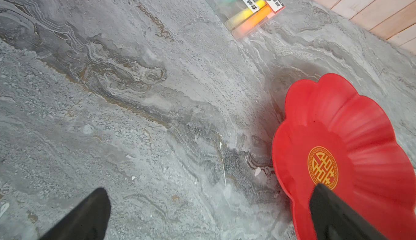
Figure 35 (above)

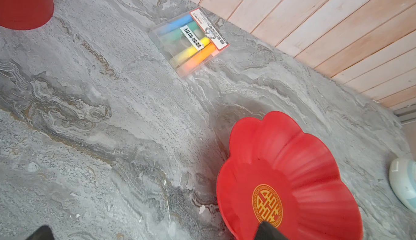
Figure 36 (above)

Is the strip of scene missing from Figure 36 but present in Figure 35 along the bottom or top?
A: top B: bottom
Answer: B
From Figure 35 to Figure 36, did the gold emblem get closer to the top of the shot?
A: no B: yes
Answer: A
